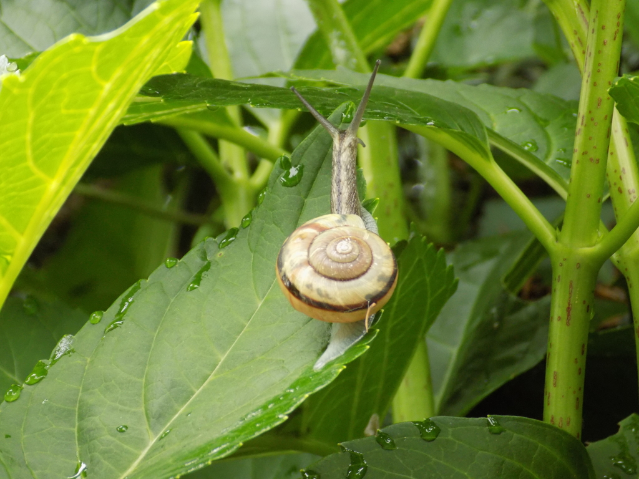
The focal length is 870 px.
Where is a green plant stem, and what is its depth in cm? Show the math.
Location: (568, 337)
Opposite edges: (561, 428), (575, 250)
Size in the image = sqrt((575 - 561)^2 + (428 - 250)^2) = 179 px
Real size: about 3.1 cm
Depth = focal length * real size / size in the image = 870 * 3.1 / 179 = 15.1 cm
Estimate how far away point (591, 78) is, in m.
0.151
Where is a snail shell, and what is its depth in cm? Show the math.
Location: (337, 269)
Opposite edges: (278, 257), (395, 282)
Size in the image = sqrt((395 - 278)^2 + (282 - 257)^2) = 120 px
Real size: about 2.2 cm
Depth = focal length * real size / size in the image = 870 * 2.2 / 120 = 16.0 cm
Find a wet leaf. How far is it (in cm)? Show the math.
Location: (385, 350)
Opposite edges: (326, 442), (443, 252)
Size in the image = sqrt((443 - 326)^2 + (442 - 252)^2) = 223 px
Real size: about 4.4 cm
Depth = focal length * real size / size in the image = 870 * 4.4 / 223 = 17.2 cm
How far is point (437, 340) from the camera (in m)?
0.227
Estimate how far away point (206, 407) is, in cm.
14.1
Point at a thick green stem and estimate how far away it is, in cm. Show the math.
Location: (593, 125)
Opposite edges: (578, 245), (608, 2)
Size in the image = sqrt((608 - 578)^2 + (245 - 2)^2) = 245 px
Real size: about 4.2 cm
Depth = focal length * real size / size in the image = 870 * 4.2 / 245 = 14.9 cm
